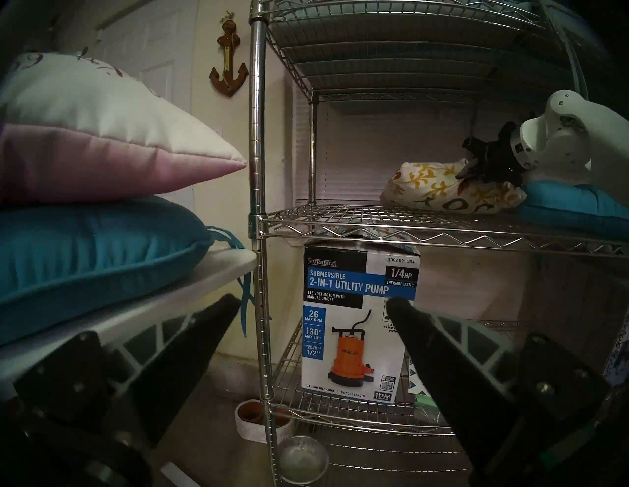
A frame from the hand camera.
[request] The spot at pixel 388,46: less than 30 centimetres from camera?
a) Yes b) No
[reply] b
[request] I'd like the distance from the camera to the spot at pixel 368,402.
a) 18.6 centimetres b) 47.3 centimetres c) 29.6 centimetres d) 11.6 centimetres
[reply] b
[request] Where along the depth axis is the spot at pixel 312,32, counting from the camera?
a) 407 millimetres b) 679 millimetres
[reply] a
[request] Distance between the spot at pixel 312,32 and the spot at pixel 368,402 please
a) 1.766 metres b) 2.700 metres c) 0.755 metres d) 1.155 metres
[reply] c
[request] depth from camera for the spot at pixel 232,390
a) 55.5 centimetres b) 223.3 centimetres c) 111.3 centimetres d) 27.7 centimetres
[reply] c
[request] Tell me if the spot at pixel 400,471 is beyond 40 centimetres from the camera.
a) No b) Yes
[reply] b
